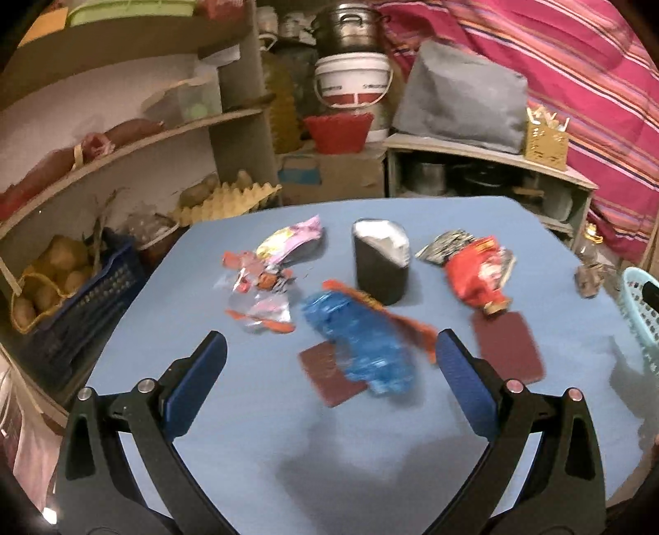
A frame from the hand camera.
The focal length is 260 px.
Question: Suppose the robot is aiming for the red wrapper at column 478, row 275 but is positioned above the pink-yellow wrapper at column 288, row 238 by mistake. To fix this, should it move right or left?
Answer: Right.

Question: Suppose the frame gets spun around a half turn. Would the red wrapper at column 478, row 275 then be to the right or left of the pink-yellow wrapper at column 288, row 238?
Answer: Left.

Question: Suppose the wrist-camera picture is spun 180 degrees. Of the black cup or the crumpled blue plastic wrapper at column 362, row 345, which ends up closer to the image's top?
Answer: The crumpled blue plastic wrapper.

Question: Leaving out the nearer of the crumpled blue plastic wrapper at column 362, row 345 and the red wrapper at column 478, row 275 to the camera, is the red wrapper at column 478, row 275 the one left?
Answer: Yes.

Question: Suppose a depth sensor's output is colored so far things are bright and near things are dark. Which of the red wrapper at column 478, row 275 or the pink-yellow wrapper at column 288, row 238 shows up darker?
Answer: The red wrapper.

